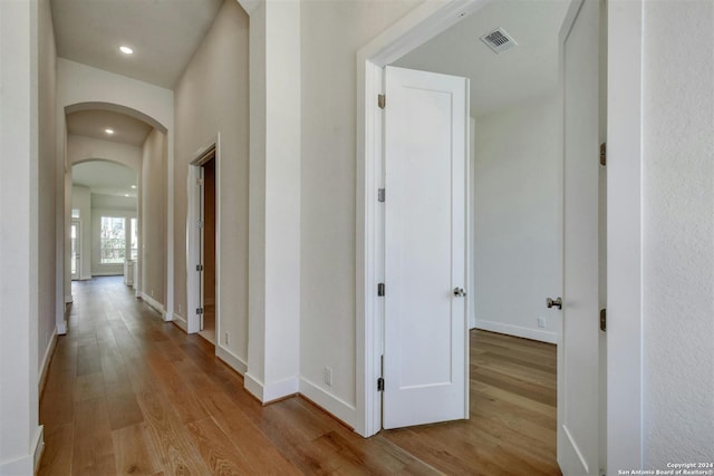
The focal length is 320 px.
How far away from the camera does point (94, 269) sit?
1319 centimetres

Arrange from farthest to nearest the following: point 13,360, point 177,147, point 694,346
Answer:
point 177,147
point 13,360
point 694,346

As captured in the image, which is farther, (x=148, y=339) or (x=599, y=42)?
(x=148, y=339)

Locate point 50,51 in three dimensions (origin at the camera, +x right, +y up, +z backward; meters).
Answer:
(-3.19, 1.94, -3.32)

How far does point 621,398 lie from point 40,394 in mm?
3817

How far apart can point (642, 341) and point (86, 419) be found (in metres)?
3.18

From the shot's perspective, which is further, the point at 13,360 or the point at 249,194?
the point at 249,194

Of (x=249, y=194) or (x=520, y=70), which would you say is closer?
(x=249, y=194)

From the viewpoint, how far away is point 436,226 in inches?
86.6

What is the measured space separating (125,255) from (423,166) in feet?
46.8

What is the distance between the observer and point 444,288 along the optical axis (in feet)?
7.25

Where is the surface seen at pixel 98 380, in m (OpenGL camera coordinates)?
(-2.31, -1.28, -2.85)

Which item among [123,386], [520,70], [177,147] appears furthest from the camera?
[177,147]

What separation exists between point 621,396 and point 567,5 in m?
2.87

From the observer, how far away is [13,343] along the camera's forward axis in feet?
5.17

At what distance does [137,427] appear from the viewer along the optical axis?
6.91 feet

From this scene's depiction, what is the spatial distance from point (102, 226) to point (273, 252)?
14611 mm

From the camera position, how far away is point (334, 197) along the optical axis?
2.33m

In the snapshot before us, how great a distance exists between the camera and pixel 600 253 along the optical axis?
1.19 meters

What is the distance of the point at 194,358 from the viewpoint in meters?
3.43

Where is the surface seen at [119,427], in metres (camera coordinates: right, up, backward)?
(-1.56, -1.25, -2.11)

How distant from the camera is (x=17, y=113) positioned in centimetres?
160

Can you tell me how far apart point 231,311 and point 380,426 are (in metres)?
1.95
